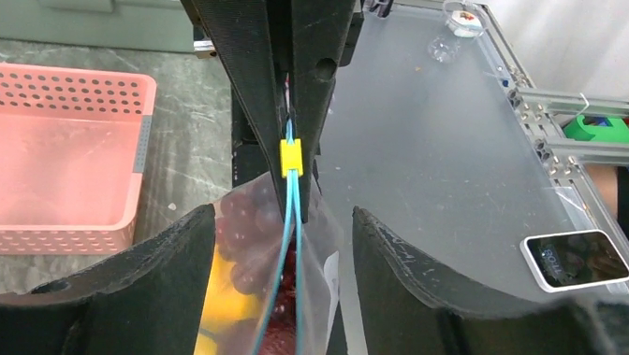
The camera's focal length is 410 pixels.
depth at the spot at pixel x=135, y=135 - 52.7 centimeters
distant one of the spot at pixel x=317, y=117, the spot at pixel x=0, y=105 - The spot at pixel x=0, y=105
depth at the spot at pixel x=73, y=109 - 50.6 centimeters
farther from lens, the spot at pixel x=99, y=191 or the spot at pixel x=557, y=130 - The spot at pixel x=557, y=130
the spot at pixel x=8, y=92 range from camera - 47.1 centimeters
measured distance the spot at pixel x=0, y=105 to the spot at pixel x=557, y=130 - 86.5 centimeters
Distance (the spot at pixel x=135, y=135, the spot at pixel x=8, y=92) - 15.3 centimeters
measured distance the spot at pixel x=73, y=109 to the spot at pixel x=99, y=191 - 12.3 centimeters
